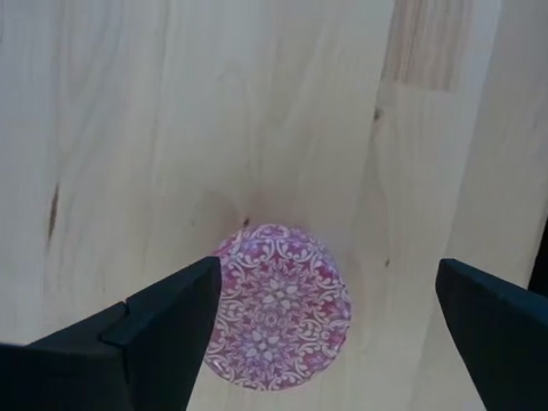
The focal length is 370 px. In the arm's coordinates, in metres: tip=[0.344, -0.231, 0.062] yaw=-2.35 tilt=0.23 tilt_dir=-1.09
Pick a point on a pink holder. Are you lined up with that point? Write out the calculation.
Pink holder: at (283, 315)
Where the gripper would land: (316, 251)
Error right in the image ≈ -0.012 m
Error up in the image ≈ -0.023 m
Image right, in the arm's axes = (cos(yaw), sin(yaw)) = (cos(-2.35), sin(-2.35)) = (-0.703, -0.711)
Image up, in the arm's axes = (-sin(yaw), cos(yaw)) = (0.711, -0.703)
Move = error right * image right + error up * image up = -0.012 * (-0.703, -0.711) + (-0.023) * (0.711, -0.703) = (-0.008, 0.025) m
New position = tip + move = (0.344, -0.231) + (-0.008, 0.025) = (0.336, -0.206) m
Length of the move = sqrt((-0.008)^2 + 0.025^2) = 0.026 m
Lined up (within 0.02 m)? 0.026 >= 0.02, so no
